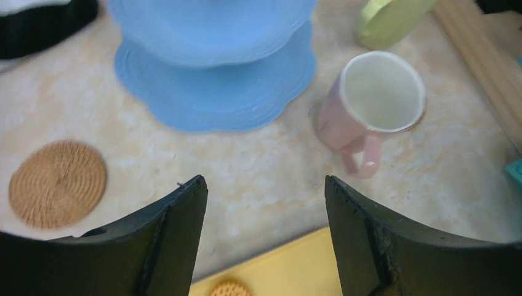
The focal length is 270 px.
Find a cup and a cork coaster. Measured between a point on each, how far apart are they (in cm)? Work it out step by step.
Cup: at (374, 104), depth ≈ 29.1 cm
Cork coaster: at (58, 180), depth ≈ 29.6 cm
Gap in the image plane ≈ 36.2 cm
Depth gap = 29.6 - 29.1 = 0.5 cm
Distance = √(gap in the image plane² + depth gap²) = √(36.2² + 0.5²) = 36.2 cm
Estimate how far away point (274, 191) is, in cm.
32.1
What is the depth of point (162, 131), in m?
0.33
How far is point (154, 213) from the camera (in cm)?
9.2
